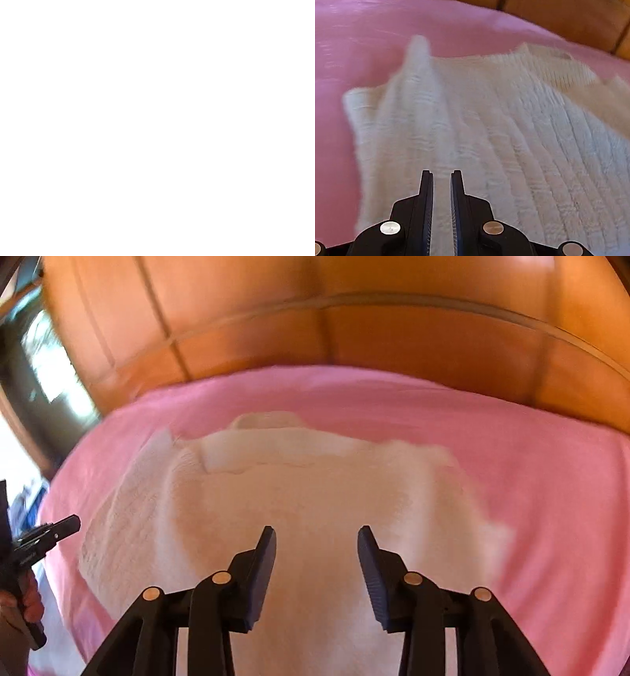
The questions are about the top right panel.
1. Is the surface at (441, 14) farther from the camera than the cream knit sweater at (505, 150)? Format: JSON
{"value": true}
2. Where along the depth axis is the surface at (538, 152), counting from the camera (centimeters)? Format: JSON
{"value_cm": 24.0}
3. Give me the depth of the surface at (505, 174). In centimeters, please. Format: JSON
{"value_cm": 21.1}
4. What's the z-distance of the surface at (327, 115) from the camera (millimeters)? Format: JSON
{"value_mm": 206}
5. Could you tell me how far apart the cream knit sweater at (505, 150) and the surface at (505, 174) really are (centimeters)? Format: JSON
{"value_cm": 2.5}
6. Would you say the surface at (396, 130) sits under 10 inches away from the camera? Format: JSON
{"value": true}
